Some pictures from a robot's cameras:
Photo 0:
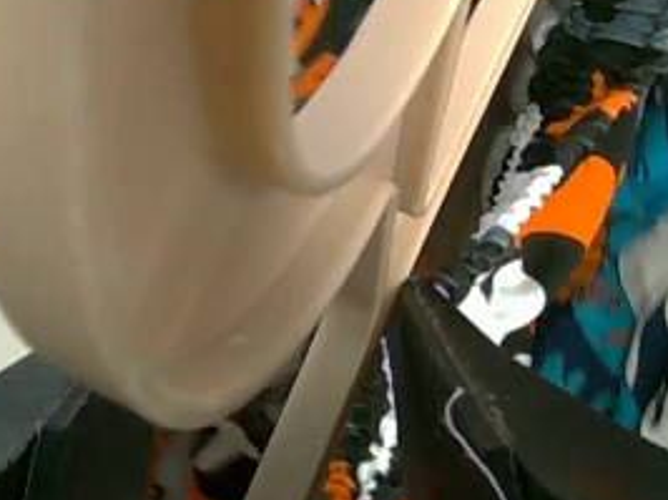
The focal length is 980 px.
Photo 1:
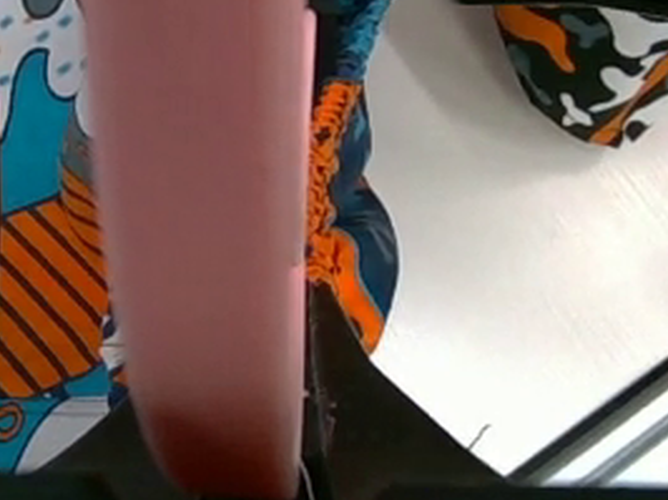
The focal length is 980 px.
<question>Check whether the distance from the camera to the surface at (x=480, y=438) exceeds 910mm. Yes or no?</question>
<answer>No</answer>
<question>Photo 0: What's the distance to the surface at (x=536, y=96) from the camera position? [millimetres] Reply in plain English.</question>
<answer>It's about 211mm away.</answer>
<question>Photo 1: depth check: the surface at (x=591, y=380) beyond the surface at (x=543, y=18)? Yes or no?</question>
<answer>Yes</answer>
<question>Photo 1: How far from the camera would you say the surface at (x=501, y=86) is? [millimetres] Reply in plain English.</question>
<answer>Estimated at 534mm.</answer>
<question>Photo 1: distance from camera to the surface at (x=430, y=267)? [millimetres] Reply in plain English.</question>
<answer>Depth: 510mm.</answer>
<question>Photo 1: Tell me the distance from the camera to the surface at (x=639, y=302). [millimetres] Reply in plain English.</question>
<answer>Depth: 524mm.</answer>
